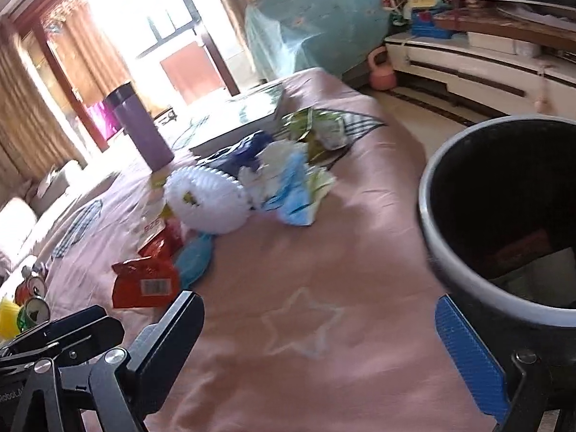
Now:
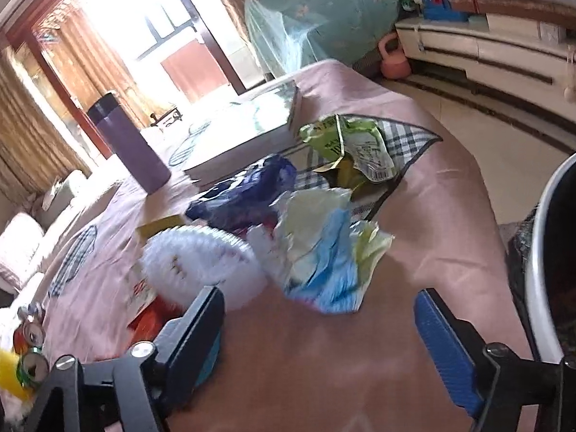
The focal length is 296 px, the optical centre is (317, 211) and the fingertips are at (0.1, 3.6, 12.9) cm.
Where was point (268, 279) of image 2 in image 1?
[251, 203]
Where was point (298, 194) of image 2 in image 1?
[272, 144]
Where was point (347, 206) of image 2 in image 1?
[305, 155]
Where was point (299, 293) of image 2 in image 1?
[269, 205]
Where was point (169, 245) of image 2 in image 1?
[185, 177]
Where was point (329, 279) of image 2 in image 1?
[289, 195]
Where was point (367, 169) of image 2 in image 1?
[326, 141]
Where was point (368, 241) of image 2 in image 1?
[317, 177]
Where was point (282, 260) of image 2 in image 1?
[261, 186]
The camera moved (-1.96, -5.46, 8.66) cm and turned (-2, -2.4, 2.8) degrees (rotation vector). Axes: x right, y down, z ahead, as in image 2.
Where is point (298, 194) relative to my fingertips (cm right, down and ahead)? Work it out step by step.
In image 1: (272, 144)
Lens distortion: small
Without the rotation = (272, 144) rotated by (2, 2.4, -2.8) degrees = (281, 135)
Parallax in y = 135 - 194 = -59 px
Pixels from centre = 135 - 211 = -76 px
Depth = (focal length × move down - pixels from centre × move ahead) / parallax = (296 × (-5.46) - (-76) × 8.66) / (-59) = (-1616.16 - (-658.16)) / (-59) = -958 / (-59) = 16.2 cm
Right of the camera = (x - centre x) × depth / focal length = (298 - 317) × 16.2 / 296 = -1.0 cm
Down from the camera = (y - centre y) × depth / focal length = (194 - 211) × 16.2 / 296 = -0.9 cm
Offset = (right, down, depth) - fingertips = (-1.0, -0.9, 16.2) - (0.1, 3.6, 12.9) = (-1.1, -4.5, 3.3) cm
Between the fingers? no
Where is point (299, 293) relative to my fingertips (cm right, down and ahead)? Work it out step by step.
In image 1: (269, 205)
Lens distortion: small
Without the rotation = (269, 205) rotated by (2, 2.4, -2.8) degrees = (281, 197)
Parallax in y = 197 - 293 = -96 px
Pixels from centre = 197 - 211 = -14 px
Depth = (focal length × move down - pixels from centre × move ahead) / parallax = (296 × (-5.46) - (-14) × 8.66) / (-96) = (-1616.16 - (-121.24)) / (-96) = -1494.92 / (-96) = 15.6 cm
Right of the camera ≈ -1.0 cm
Down from the camera ≈ 4.5 cm
Offset = (right, down, depth) - fingertips = (-1.0, 4.5, 15.6) - (0.1, 3.6, 12.9) = (-1.1, 0.9, 2.7) cm
Between the fingers? no
